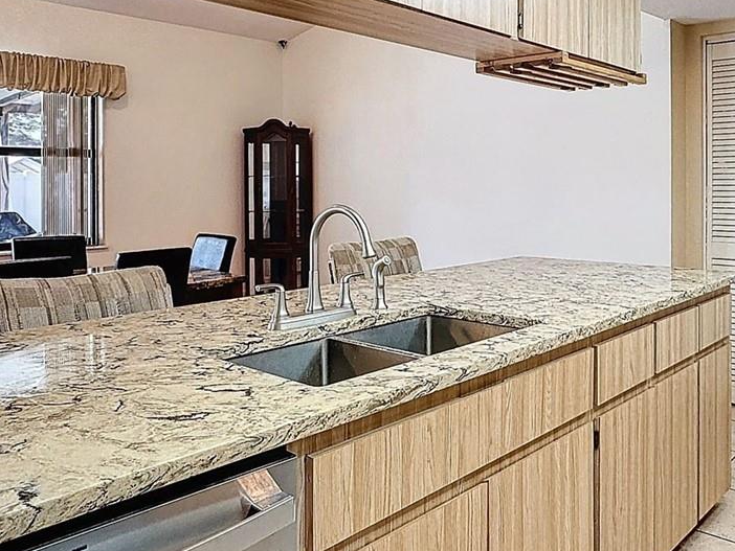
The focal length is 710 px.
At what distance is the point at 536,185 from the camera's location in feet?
15.7

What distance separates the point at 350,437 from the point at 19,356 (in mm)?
845

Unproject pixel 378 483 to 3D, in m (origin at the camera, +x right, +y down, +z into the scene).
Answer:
(0.03, 0.37, 1.38)

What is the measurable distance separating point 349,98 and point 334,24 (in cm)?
411

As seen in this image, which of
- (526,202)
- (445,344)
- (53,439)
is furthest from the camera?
(526,202)

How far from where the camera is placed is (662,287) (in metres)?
2.57

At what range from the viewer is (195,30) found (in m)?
6.09

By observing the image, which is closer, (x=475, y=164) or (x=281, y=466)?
(x=281, y=466)

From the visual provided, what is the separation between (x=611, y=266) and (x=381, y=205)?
3010 mm

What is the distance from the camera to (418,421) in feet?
4.72

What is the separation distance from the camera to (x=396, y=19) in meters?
2.01

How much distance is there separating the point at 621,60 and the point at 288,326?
1.83 metres

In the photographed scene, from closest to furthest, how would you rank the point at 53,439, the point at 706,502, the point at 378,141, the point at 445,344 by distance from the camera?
the point at 53,439 → the point at 445,344 → the point at 706,502 → the point at 378,141

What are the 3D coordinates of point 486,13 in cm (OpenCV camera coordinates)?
(38, -82, 211)

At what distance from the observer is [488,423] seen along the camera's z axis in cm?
161

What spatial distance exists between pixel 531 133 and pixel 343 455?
152 inches

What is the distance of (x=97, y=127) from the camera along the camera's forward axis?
5.64 meters

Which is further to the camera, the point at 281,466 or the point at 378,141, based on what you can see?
the point at 378,141

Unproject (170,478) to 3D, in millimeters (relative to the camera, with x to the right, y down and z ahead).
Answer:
(-264, 273, 1079)

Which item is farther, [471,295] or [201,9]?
[201,9]

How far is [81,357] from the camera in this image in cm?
171

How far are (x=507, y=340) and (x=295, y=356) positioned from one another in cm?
54

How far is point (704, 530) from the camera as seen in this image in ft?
9.02
